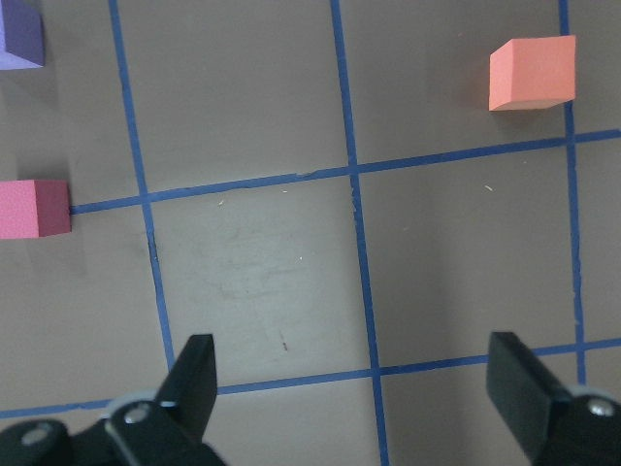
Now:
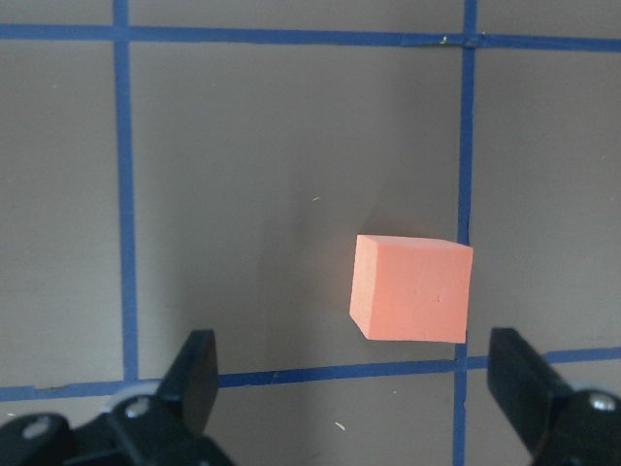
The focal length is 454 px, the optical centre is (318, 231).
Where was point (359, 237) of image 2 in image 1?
[492, 55]
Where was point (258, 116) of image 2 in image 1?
out of view
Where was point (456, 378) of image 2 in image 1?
[568, 149]
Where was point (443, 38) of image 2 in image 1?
out of view
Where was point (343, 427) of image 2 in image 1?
[490, 189]
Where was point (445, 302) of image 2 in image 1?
[559, 72]
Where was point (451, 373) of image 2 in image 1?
[564, 146]
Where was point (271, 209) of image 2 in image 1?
[431, 44]
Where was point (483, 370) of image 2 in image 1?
[587, 143]
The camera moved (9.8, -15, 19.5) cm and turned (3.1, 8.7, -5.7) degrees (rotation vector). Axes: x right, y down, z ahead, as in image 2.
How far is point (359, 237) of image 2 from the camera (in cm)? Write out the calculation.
Match in image 1: (492, 55)
Lens distortion: small
Corrected for the turn = (492, 55) rotated by (-3.1, -8.7, 5.7) degrees = (429, 104)
Shift in y = 104 - 237 = -133 px
Pixels from centre = 104 - 231 = -127 px
Depth = (focal length * move down - pixels from centre * move ahead) / shift = (454 * (-15) - (-127) * 19.5) / (-133) = (-6810 - (-2476.5)) / (-133) = -4333.5 / (-133) = 32.6 cm
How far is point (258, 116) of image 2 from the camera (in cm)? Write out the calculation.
Match in image 1: out of view, so can't triangulate
Depth ~ 31.4 cm
